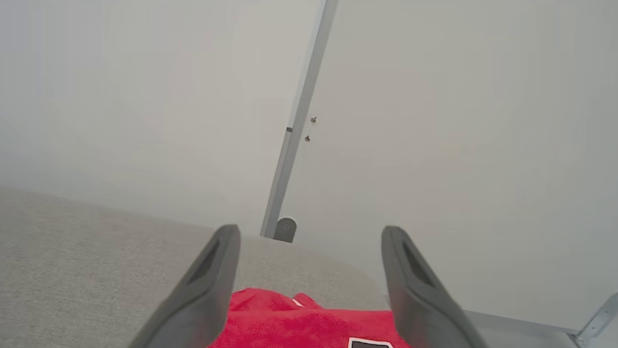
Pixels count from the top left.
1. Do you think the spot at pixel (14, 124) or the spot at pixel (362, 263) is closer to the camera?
The spot at pixel (14, 124)
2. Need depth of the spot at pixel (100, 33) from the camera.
Roughly 0.538 m
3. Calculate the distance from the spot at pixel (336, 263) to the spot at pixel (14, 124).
Roughly 0.569 m
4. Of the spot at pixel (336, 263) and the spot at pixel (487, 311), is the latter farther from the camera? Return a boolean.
True
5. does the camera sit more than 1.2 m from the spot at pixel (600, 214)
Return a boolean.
False
